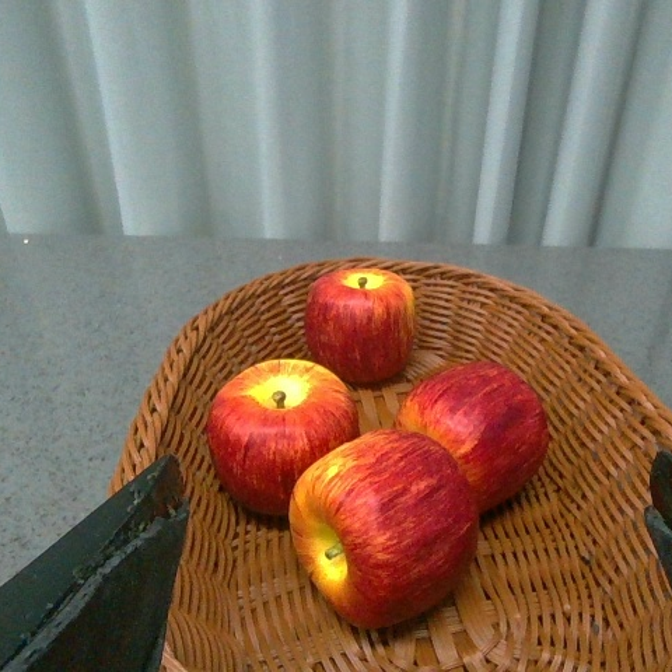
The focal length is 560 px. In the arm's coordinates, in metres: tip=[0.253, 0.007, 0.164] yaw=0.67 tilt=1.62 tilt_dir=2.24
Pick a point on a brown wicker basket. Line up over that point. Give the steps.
Brown wicker basket: pixel (563, 591)
Spot straight below the gripper: below the picture
Offset right in the picture ≈ 0.082 m
Offset up in the picture ≈ 0.079 m
Picture right, in the arm's axes = (cos(yaw), sin(yaw)) = (cos(0.67), sin(0.67)) = (0.784, 0.621)
Picture up, in the arm's axes = (-sin(yaw), cos(yaw)) = (-0.621, 0.784)
Move = offset right * picture right + offset up * picture up = 0.082 * (0.784, 0.621) + 0.079 * (-0.621, 0.784) = (0.015, 0.113) m
New position = tip + move = (0.253, 0.007) + (0.015, 0.113) = (0.268, 0.120) m
Length of the move = sqrt(0.015^2 + 0.113^2) = 0.114 m
Lined up before moving (within 0.02 m)? 0.114 >= 0.02, so no
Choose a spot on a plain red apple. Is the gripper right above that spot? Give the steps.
Plain red apple: pixel (382, 514)
Spot straight below the gripper: below the picture
Offset right in the picture ≈ 0.002 m
Offset up in the picture ≈ 0.064 m
Picture right, in the arm's axes = (cos(yaw), sin(yaw)) = (cos(0.67), sin(0.67)) = (0.784, 0.621)
Picture up, in the arm's axes = (-sin(yaw), cos(yaw)) = (-0.621, 0.784)
Move = offset right * picture right + offset up * picture up = 0.002 * (0.784, 0.621) + 0.064 * (-0.621, 0.784) = (-0.038, 0.051) m
New position = tip + move = (0.253, 0.007) + (-0.038, 0.051) = (0.215, 0.058) m
Length of the move = sqrt((-0.038)^2 + 0.051^2) = 0.064 m
Lined up (within 0.02 m)? 0.064 >= 0.02, so no
